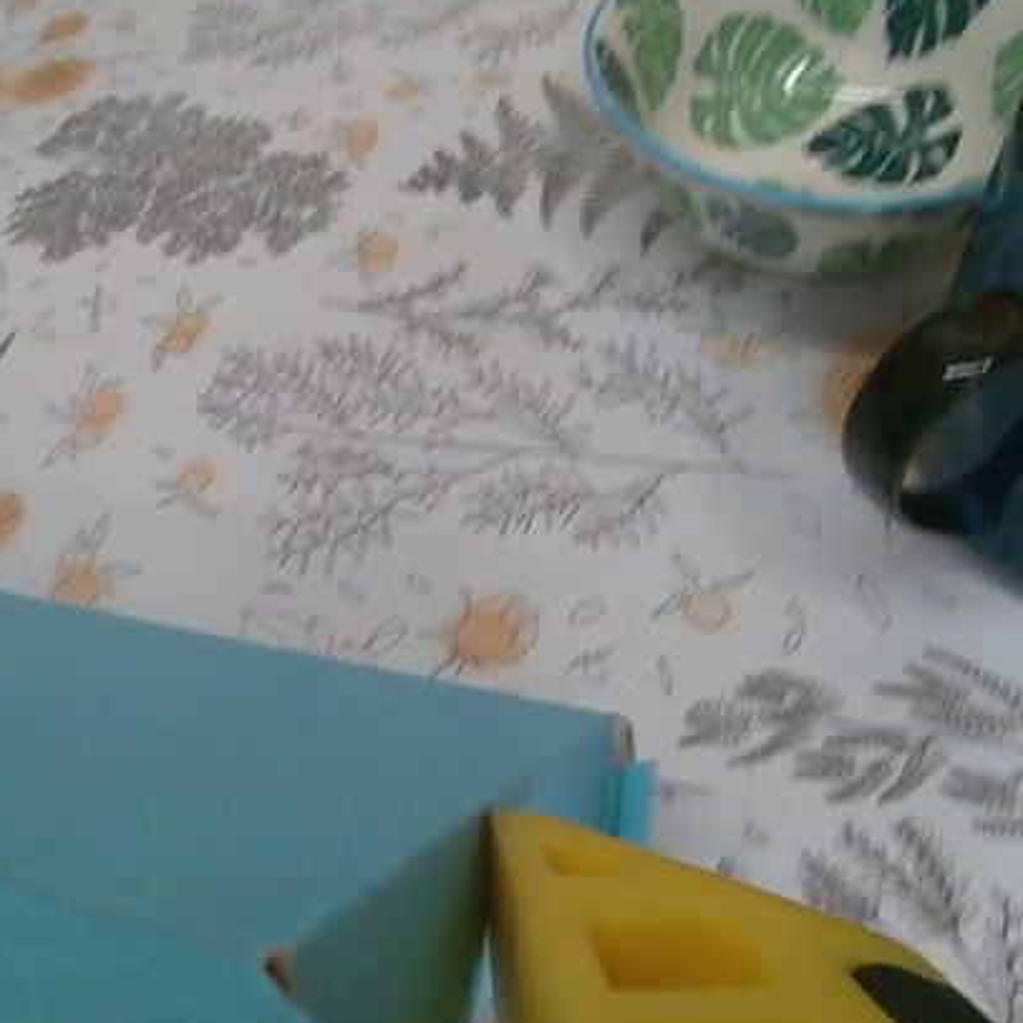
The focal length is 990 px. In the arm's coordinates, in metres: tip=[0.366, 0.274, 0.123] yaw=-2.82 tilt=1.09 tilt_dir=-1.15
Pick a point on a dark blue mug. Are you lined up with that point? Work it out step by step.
Dark blue mug: at (991, 381)
Spot straight below the gripper: (397, 867)
Gap right in the image: about 0.089 m
Gap up in the image: about 0.075 m
Image right, in the arm's axes = (cos(yaw), sin(yaw)) = (cos(-2.82), sin(-2.82)) = (-0.949, -0.316)
Image up, in the arm's axes = (-sin(yaw), cos(yaw)) = (0.316, -0.949)
Move = gap right * image right + gap up * image up = 0.089 * (-0.949, -0.316) + 0.075 * (0.316, -0.949) = (-0.061, -0.099) m
Target = tip + move = (0.366, 0.274) + (-0.061, -0.099) = (0.305, 0.175) m
Length of the move = sqrt((-0.061)^2 + (-0.099)^2) = 0.116 m
Lined up (within 0.02 m)? 0.116 >= 0.02, so no
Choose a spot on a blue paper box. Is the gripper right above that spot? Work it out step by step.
Blue paper box: at (94, 890)
Spot straight below the gripper: (397, 867)
Gap right in the image: about -0.014 m
Gap up in the image: about -0.010 m
Image right, in the arm's axes = (cos(yaw), sin(yaw)) = (cos(-2.82), sin(-2.82)) = (-0.949, -0.316)
Image up, in the arm's axes = (-sin(yaw), cos(yaw)) = (0.316, -0.949)
Move = gap right * image right + gap up * image up = -0.014 * (-0.949, -0.316) + (-0.010) * (0.316, -0.949) = (0.010, 0.014) m
Target = tip + move = (0.366, 0.274) + (0.010, 0.014) = (0.376, 0.288) m
Length of the move = sqrt(0.010^2 + 0.014^2) = 0.017 m
Lined up (within 0.02 m)? 0.017 < 0.02, so yes
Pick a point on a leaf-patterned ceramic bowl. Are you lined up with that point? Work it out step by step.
Leaf-patterned ceramic bowl: at (817, 71)
Spot straight below the gripper: (397, 867)
Gap right in the image: about 0.114 m
Gap up in the image: about 0.238 m
Image right, in the arm's axes = (cos(yaw), sin(yaw)) = (cos(-2.82), sin(-2.82)) = (-0.949, -0.316)
Image up, in the arm's axes = (-sin(yaw), cos(yaw)) = (0.316, -0.949)
Move = gap right * image right + gap up * image up = 0.114 * (-0.949, -0.316) + 0.238 * (0.316, -0.949) = (-0.033, -0.262) m
Target = tip + move = (0.366, 0.274) + (-0.033, -0.262) = (0.333, 0.012) m
Length of the move = sqrt((-0.033)^2 + (-0.262)^2) = 0.264 m
Lined up (within 0.02 m)? 0.264 >= 0.02, so no
